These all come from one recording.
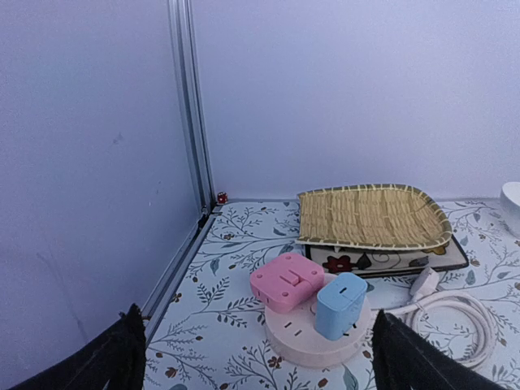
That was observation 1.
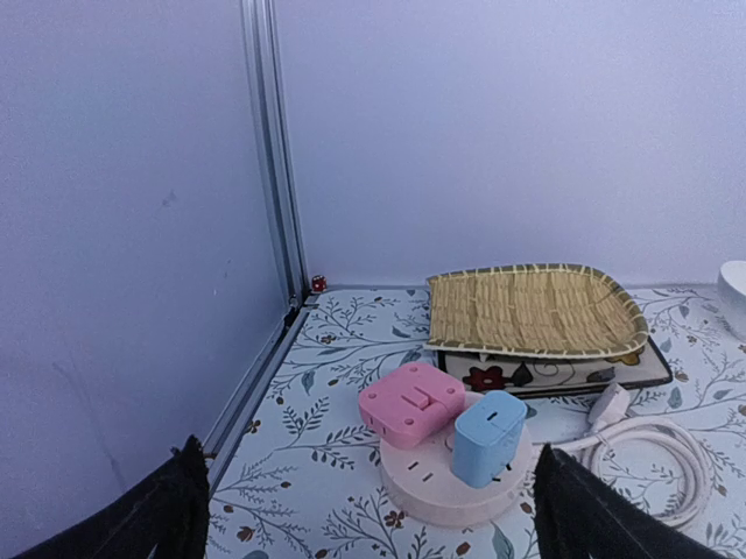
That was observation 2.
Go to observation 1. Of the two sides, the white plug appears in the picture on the right.
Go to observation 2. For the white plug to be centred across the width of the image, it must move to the left.
